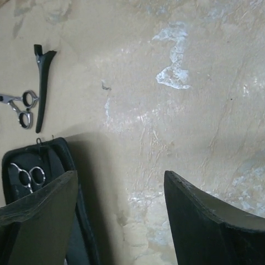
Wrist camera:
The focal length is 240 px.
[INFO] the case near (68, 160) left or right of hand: Left.
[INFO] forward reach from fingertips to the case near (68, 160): 9.1 cm.
